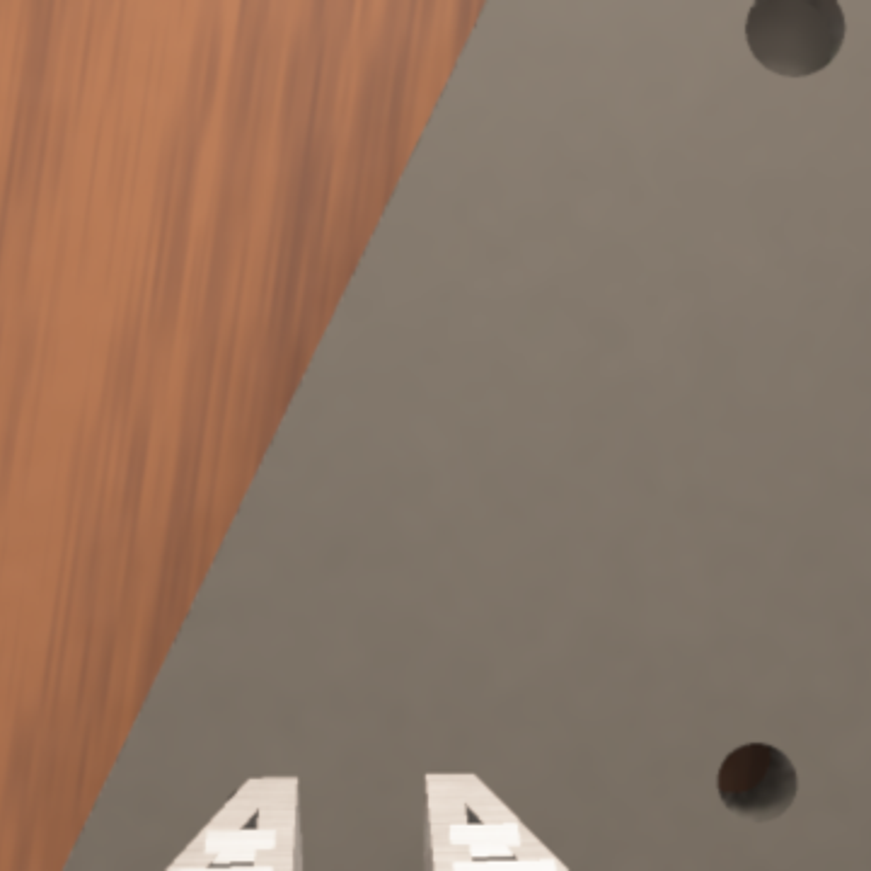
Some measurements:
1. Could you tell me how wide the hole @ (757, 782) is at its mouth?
about 13 millimetres
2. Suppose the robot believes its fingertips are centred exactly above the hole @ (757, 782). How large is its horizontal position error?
about 63 millimetres
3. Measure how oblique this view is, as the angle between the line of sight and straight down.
about 2°
